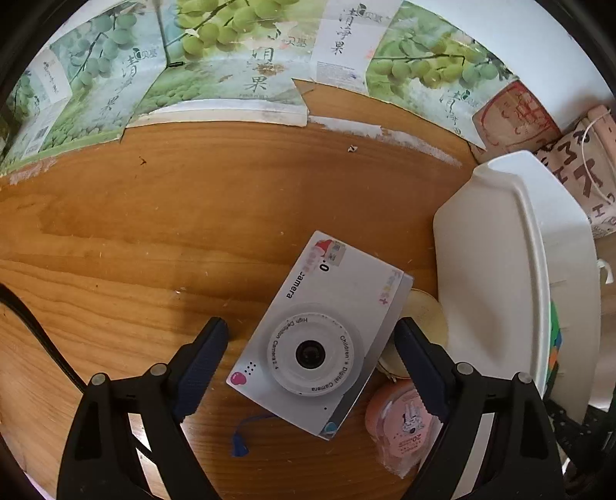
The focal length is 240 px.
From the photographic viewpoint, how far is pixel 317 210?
0.493ft

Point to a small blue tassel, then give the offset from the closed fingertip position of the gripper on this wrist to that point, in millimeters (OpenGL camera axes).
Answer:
(240, 446), offset (-42, -80, 26)

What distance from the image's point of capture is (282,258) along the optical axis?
5.45 inches

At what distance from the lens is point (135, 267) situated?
0.118 m

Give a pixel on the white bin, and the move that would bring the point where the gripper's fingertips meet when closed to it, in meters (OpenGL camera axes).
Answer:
(489, 269), offset (0.098, 0.028, 0.030)

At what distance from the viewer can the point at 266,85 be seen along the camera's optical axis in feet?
0.555

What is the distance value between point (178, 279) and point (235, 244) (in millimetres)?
41

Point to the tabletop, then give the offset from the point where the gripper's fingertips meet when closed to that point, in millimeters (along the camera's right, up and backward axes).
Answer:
(162, 231), offset (-91, 51, 4)

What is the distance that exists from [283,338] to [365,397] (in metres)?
0.075

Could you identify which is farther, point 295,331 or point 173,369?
point 295,331

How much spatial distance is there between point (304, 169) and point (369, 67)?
0.529ft

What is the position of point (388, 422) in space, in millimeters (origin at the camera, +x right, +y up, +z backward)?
(47, -97, -108)

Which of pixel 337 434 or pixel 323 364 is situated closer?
pixel 323 364

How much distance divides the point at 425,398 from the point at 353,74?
27.8cm

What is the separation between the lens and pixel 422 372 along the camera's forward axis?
8.0cm

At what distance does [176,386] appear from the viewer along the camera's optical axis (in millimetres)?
62

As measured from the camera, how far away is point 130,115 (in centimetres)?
13.8

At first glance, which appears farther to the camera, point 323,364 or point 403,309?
point 403,309

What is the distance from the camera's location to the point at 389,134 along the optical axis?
0.599 feet

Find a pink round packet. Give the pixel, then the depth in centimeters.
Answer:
(400, 419), 10.9 centimeters

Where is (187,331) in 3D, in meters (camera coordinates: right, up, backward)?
(-0.069, -0.042, -0.117)
